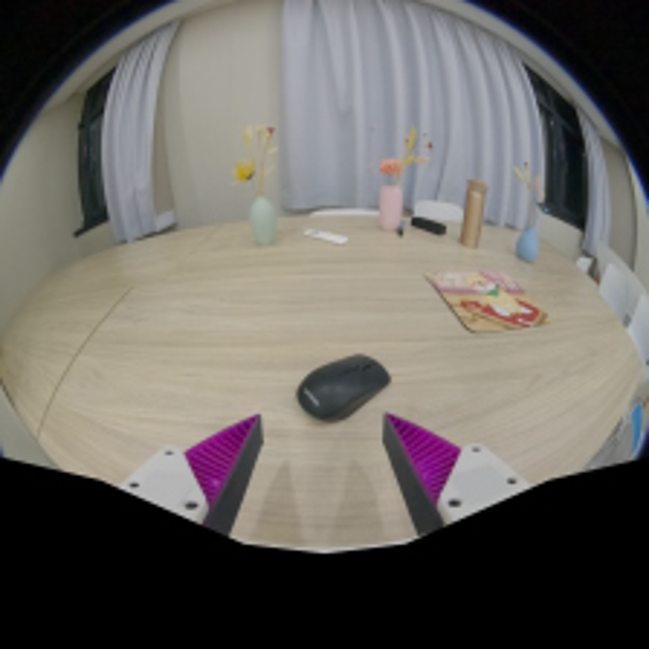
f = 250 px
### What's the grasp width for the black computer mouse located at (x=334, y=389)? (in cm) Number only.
5.5

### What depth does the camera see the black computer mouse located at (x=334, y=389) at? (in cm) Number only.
25.0

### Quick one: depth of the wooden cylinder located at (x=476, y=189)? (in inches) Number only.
21.9

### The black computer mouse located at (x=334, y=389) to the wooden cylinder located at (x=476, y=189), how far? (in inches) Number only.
27.3

